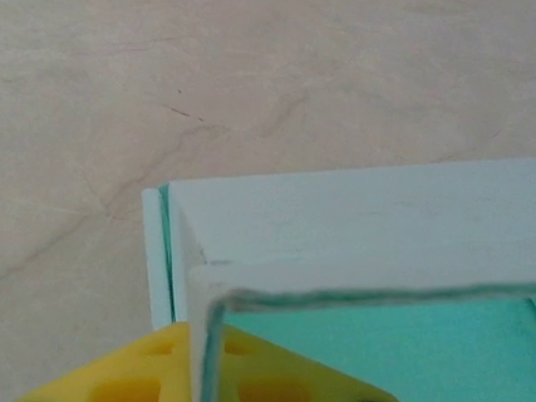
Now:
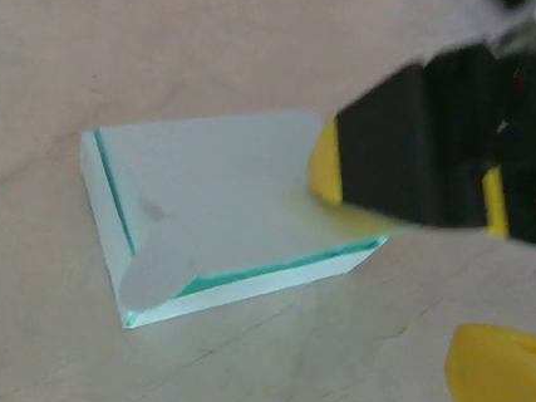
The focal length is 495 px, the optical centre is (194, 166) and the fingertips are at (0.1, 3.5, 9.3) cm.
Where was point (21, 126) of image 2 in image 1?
[74, 167]
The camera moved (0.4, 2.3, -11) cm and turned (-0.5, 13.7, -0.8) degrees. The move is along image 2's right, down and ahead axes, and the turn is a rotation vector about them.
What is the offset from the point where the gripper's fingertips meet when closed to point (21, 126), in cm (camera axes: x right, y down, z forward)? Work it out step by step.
Match in image 1: (74, 167)
Lens distortion: small
Corrected for the turn = (74, 167) rotated by (0.5, -13.7, 0.8) degrees = (-62, 160)
Parallax in x = -62 - 21 = -83 px
Pixels from centre = -62 - 194 = -256 px
Depth = (focal length * move right - pixels from centre * move ahead) / parallax = (495 * 0.4 - (-256) * (-11)) / (-83) = (198 - 2816) / (-83) = -2618 / (-83) = 31.5 cm
Right of the camera = (x - centre x) * depth / focal length = (21 - 194) * 31.5 / 495 = -11.0 cm
Down from the camera = (y - centre y) * depth / focal length = (126 - 166) * 31.5 / 495 = -2.5 cm
Offset = (right, down, depth) - fingertips = (-11.0, -2.5, 31.5) - (0.1, 3.5, 9.3) = (-11.1, -6.0, 22.2) cm
Between the fingers? no
